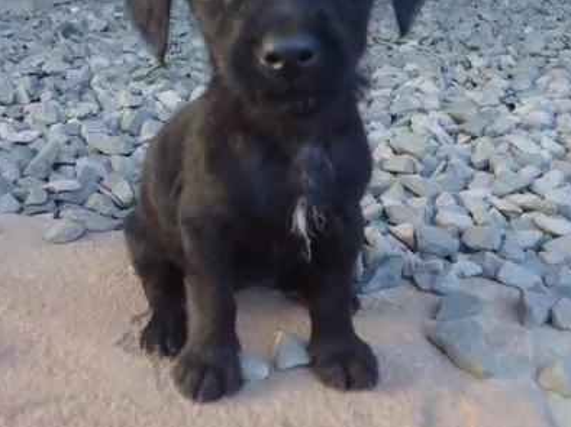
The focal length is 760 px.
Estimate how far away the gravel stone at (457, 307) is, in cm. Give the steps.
Opposite edges: (435, 311), (481, 304)
Physical size ~ 3.5 cm
Size in pixels = sqrt((481 - 435)**2 + (311 - 304)**2) = 47 px
Distance from the camera = focal length * physical size / size in pixels = 760 * 3.5 / 47 = 56.6 cm
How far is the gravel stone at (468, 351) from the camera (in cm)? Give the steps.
Opposite edges: (437, 320), (497, 376)
Physical size ~ 5.5 cm
Size in pixels = sqrt((497 - 437)**2 + (376 - 320)**2) = 82 px
Distance from the camera = focal length * physical size / size in pixels = 760 * 5.5 / 82 = 51.0 cm
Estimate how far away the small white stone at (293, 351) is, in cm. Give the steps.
Opposite edges: (285, 332), (285, 370)
Physical size ~ 2.6 cm
Size in pixels = 370 - 332 = 38 px
Distance from the camera = focal length * physical size / size in pixels = 760 * 2.6 / 38 = 52.0 cm
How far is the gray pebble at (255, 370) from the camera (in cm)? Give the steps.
Opposite edges: (241, 369), (270, 369)
Physical size ~ 1.9 cm
Size in pixels = 270 - 241 = 29 px
Distance from the camera = focal length * physical size / size in pixels = 760 * 1.9 / 29 = 49.8 cm
